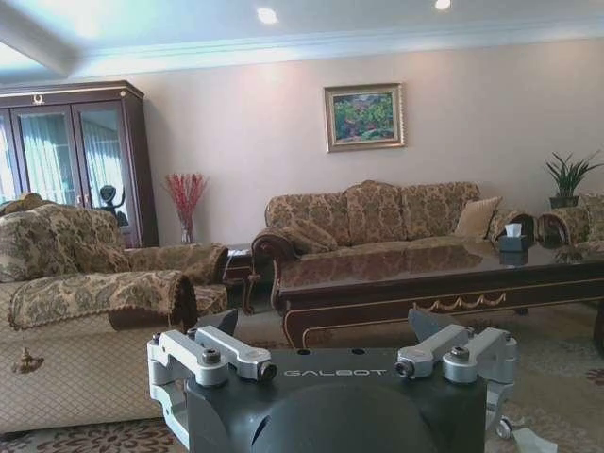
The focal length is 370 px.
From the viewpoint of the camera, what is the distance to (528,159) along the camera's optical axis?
150.99 inches

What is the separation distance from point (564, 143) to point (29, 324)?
15.247 ft

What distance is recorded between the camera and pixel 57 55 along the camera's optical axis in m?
3.425

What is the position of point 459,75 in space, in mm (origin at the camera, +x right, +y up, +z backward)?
(1569, 1585, -3741)

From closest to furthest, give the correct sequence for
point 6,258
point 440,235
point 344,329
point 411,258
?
point 6,258
point 411,258
point 344,329
point 440,235

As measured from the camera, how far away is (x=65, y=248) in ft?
5.634

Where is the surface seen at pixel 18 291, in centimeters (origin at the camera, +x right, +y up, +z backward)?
(-107.8, -22.1, -139.2)

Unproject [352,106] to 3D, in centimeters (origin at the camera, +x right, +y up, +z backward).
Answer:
(48.4, 126.2, -371.1)

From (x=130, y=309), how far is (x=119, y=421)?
0.632 meters

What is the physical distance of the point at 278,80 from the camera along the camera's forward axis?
12.042ft

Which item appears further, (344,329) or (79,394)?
(344,329)

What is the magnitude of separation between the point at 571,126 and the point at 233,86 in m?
3.491

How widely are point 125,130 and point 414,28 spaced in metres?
2.925

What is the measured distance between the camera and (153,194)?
12.037ft

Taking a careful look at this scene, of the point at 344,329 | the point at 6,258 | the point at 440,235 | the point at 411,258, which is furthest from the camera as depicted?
the point at 440,235

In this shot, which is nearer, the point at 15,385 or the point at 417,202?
the point at 15,385

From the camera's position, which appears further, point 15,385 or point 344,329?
point 344,329

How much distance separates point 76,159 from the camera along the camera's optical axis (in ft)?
10.659

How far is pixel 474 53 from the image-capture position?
373.2 cm

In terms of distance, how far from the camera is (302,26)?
347.2 cm

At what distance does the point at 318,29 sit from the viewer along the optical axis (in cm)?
356.6

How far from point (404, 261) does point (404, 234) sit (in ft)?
4.748

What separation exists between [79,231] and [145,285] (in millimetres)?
771
